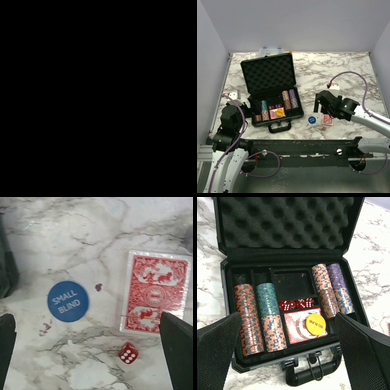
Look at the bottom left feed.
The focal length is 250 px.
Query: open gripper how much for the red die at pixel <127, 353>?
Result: That'd be about 0.8 in.
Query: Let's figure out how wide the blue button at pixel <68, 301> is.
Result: About 1.9 in.
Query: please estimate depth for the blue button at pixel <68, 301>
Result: About 11.4 in from the camera.
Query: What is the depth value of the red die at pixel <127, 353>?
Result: 10.9 in or so.
